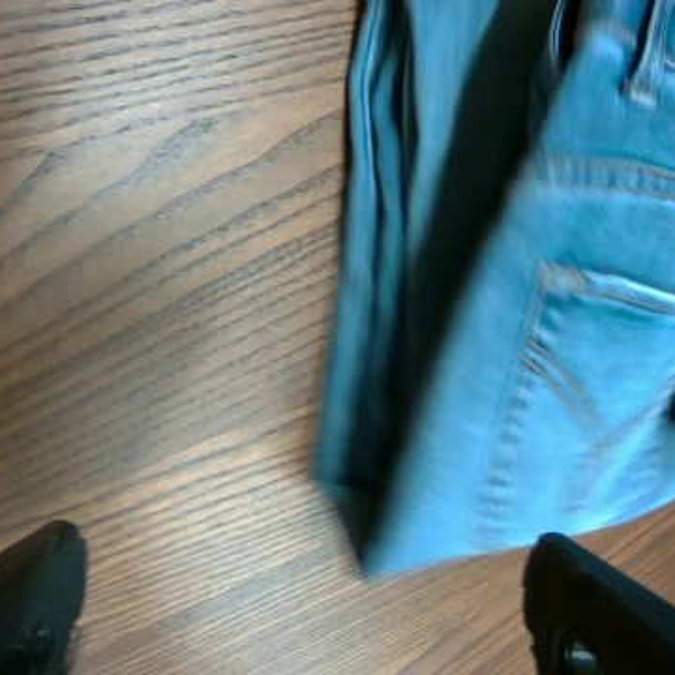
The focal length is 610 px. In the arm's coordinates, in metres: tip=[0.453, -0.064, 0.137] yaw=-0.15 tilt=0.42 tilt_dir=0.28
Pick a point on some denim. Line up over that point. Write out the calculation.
Denim: at (589, 137)
Spot straight below the gripper: (157, 325)
Error right in the image ≈ 0.178 m
Error up in the image ≈ 0.070 m
Image right, in the arm's axes = (cos(yaw), sin(yaw)) = (cos(-0.15), sin(-0.15)) = (0.989, -0.149)
Image up, in the arm's axes = (-sin(yaw), cos(yaw)) = (0.149, 0.989)
Move = error right · image right + error up · image up = 0.178 · (0.989, -0.149) + 0.070 · (0.149, 0.989) = (0.186, 0.043) m
Goal = tip + move = (0.453, -0.064) + (0.186, 0.043) = (0.639, -0.021) m
Length of the move = √(0.186² + 0.043²) = 0.191 m
Already lined up (within 0.02 m)? 0.191 ≥ 0.02, so no
